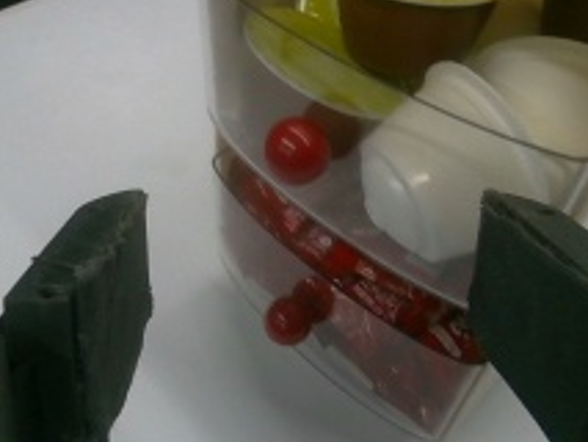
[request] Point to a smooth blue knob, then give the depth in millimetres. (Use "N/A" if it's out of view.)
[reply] N/A
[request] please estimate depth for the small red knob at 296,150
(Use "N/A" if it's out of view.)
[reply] 147 mm or so.
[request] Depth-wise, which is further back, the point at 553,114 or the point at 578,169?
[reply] The point at 553,114 is deeper.
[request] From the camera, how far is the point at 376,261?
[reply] It's roughly 177 mm from the lens.
